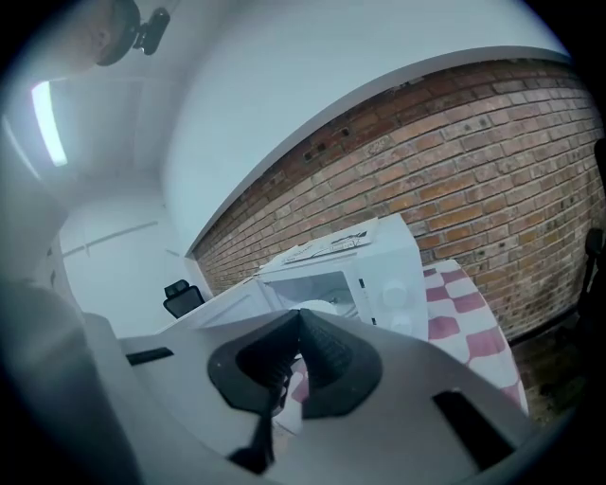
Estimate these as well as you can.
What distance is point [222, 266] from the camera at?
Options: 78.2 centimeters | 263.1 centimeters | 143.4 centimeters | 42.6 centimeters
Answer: 143.4 centimeters
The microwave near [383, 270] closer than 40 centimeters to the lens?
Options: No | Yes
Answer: Yes
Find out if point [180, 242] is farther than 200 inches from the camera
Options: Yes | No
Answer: No
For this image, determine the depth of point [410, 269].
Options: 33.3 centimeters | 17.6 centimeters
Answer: 17.6 centimeters
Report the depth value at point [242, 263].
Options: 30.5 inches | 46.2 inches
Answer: 46.2 inches
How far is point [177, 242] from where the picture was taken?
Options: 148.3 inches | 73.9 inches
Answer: 73.9 inches
